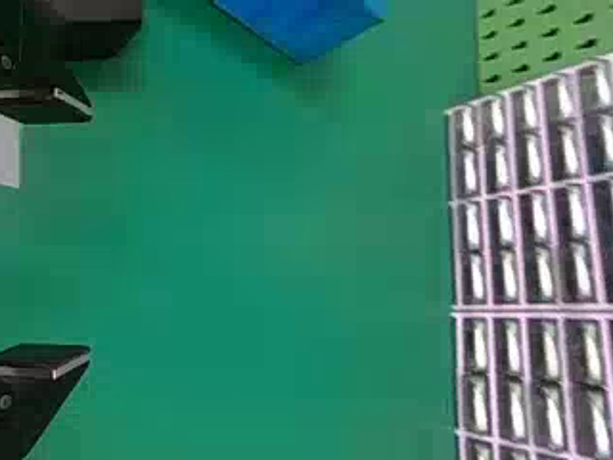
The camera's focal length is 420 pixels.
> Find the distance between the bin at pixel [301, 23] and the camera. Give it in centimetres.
The bin at pixel [301, 23] sits about 37.6 cm away.
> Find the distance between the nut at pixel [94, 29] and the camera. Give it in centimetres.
The nut at pixel [94, 29] sits about 23.3 cm away.
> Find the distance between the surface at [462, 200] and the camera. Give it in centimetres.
The surface at [462, 200] sits about 65.3 cm away.
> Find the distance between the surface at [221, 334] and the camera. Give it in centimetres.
The surface at [221, 334] sits about 32.2 cm away.
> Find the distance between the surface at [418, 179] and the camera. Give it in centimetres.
The surface at [418, 179] sits about 60.6 cm away.
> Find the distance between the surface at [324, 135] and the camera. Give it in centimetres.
The surface at [324, 135] sits about 45.5 cm away.
